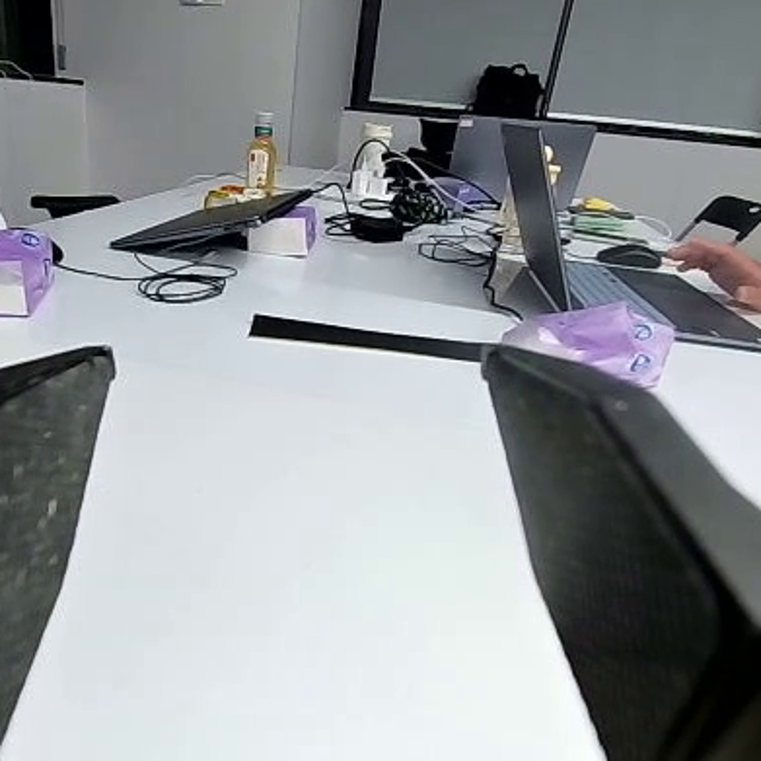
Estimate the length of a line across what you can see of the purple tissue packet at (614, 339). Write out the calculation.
Actual size: about 12.1 cm
Endpoints: (542, 317), (666, 356)
Size in the image = sqrt((666 - 542)^2 + (356 - 317)^2) = 130 px
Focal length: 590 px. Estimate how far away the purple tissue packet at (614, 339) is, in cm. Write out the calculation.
Distance = focal length * actual size / size in the image = 590 * 12.1 / 130 = 54.9 cm
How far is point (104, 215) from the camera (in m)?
1.062
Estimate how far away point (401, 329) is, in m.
0.661
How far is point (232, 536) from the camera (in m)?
0.332
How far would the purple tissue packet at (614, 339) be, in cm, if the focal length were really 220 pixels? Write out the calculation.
Distance = focal length * actual size / size in the image = 220 * 12.1 / 130 = 20.5 cm
